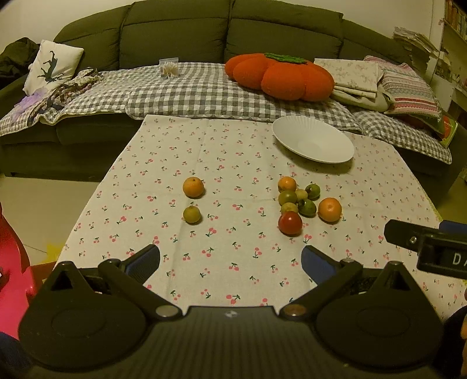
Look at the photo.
Q1. How wide does the hand have to open to take the yellow-green fruit at (191, 214)? In centimeters, please. Reply in plain English. Not visible? Then just say "unknown".
A1. roughly 2.8 cm

Q2. Find an orange fruit and give the pixel. Not visible? Then just say "unknown".
A2. (193, 187)

Q3. Point to an orange pumpkin cushion, then give the depth in centimeters. Not visible? Then just say "unknown".
A3. (280, 76), 52.5 cm

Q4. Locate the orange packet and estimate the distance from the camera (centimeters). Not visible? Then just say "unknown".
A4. unknown

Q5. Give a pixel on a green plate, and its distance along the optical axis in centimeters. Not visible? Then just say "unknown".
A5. unknown

Q6. Where along the depth axis is the empty white plate at (330, 152), counting from the camera? In centimeters, please. Reply in plain English. Not visible? Then just say "unknown".
A6. About 49.2 cm from the camera.

